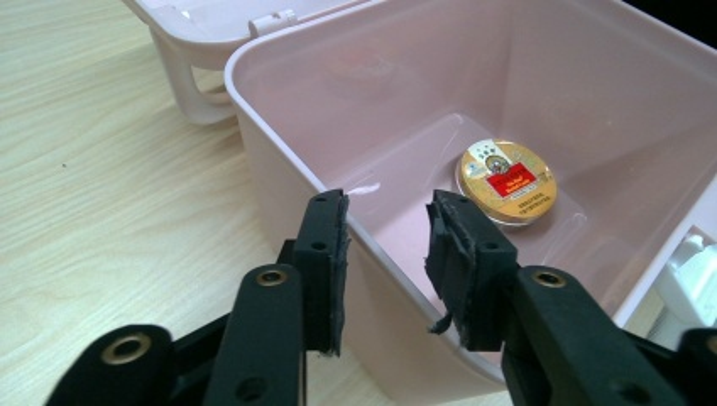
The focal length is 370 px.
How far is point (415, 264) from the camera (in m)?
0.243
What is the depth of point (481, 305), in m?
0.077
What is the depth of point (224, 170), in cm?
26.6
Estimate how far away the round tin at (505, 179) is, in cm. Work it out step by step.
Physical size ≈ 6.9 cm
Opposite edges: (469, 147), (543, 213)
Size in pixels = √((543 - 469)² + (213 - 147)²) = 99 px
Distance = focal length · physical size / size in pixels = 370 · 6.9 / 99 = 25.8 cm
